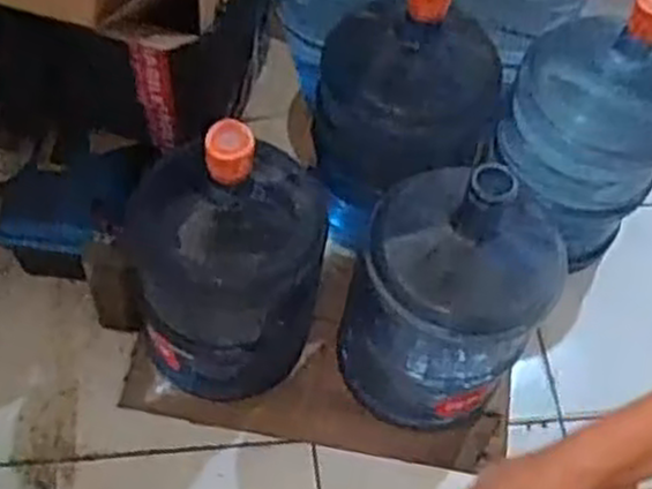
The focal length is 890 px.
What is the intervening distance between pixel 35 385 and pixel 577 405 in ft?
3.301

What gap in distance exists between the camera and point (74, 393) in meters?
1.370

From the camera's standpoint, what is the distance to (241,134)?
1026 millimetres

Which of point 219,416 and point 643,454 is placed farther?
point 219,416

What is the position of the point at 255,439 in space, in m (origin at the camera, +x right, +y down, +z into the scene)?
(-0.108, 0.300, 1.346)

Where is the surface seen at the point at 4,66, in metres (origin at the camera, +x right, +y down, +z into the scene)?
(-0.498, -0.275, 1.378)

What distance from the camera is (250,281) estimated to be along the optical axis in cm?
109.9

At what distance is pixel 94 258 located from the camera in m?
1.263

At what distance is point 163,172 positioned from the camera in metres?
1.260

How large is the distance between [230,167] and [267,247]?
4.88 inches

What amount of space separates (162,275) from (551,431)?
0.708 m

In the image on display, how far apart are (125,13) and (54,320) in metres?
0.588

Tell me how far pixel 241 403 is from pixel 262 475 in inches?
4.67

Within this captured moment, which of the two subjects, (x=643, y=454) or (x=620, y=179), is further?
(x=620, y=179)

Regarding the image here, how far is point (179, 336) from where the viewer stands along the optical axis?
4.012 ft

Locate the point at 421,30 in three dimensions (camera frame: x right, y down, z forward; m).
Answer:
(0.133, -0.301, 1.316)

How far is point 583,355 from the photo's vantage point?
1.724 metres

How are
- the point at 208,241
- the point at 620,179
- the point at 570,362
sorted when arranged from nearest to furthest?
the point at 208,241 → the point at 620,179 → the point at 570,362

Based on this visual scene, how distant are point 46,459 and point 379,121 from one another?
695 mm

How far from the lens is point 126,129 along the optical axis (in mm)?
1479

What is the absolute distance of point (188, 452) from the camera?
132.5 cm

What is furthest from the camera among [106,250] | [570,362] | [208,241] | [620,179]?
[570,362]

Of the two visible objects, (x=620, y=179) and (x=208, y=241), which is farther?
(x=620, y=179)
